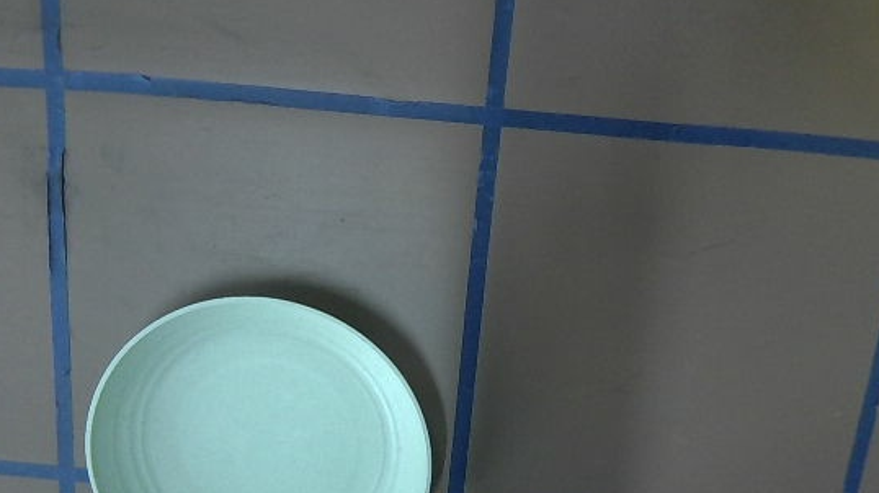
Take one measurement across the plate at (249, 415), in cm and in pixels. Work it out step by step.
True span: about 19.8 cm
Edge pixels: (87, 434), (430, 470)
Span in the image = sqrt((430 - 87)^2 + (470 - 434)^2) = 345 px
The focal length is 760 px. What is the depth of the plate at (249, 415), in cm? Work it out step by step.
Distance = focal length * true span / span in the image = 760 * 19.8 / 345 = 43.6 cm
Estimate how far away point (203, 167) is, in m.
0.422
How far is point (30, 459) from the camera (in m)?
0.465
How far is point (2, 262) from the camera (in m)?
0.436
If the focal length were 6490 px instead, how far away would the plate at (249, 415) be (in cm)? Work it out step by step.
Distance = focal length * true span / span in the image = 6490 * 19.8 / 345 = 372.5 cm
